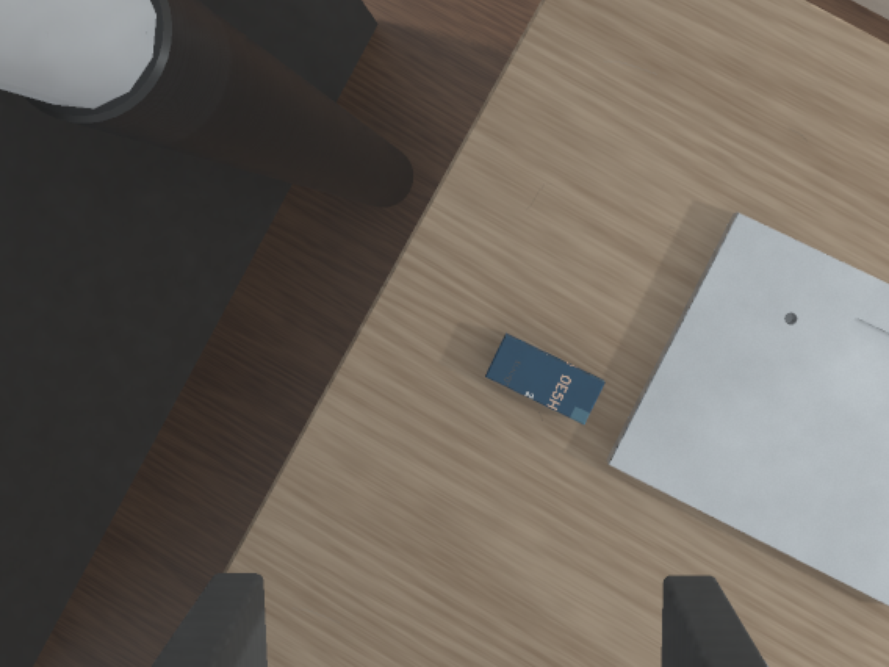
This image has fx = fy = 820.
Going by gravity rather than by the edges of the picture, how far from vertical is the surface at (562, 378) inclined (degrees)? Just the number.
90

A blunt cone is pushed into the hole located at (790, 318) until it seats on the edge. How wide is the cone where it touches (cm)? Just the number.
0.6

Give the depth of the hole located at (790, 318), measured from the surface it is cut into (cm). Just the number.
0.7

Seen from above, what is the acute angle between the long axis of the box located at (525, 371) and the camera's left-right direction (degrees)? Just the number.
25

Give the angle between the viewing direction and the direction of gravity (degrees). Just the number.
8

